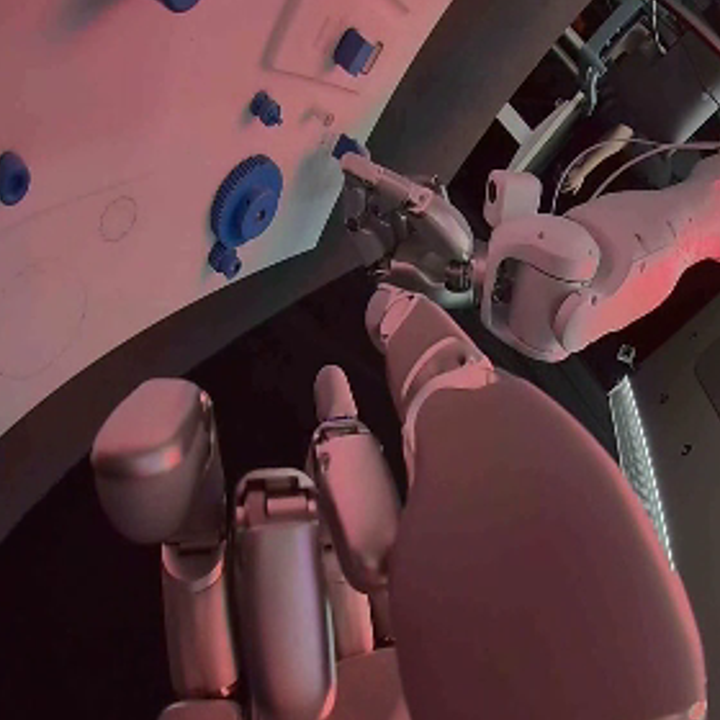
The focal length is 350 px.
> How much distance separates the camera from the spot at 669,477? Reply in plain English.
The camera's distance to the spot at 669,477 comes out to 148.0 centimetres.
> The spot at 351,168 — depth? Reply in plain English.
The camera is separated from the spot at 351,168 by 30.2 centimetres.
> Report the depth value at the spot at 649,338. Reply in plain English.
In this image, the depth of the spot at 649,338 is roughly 239.0 centimetres.
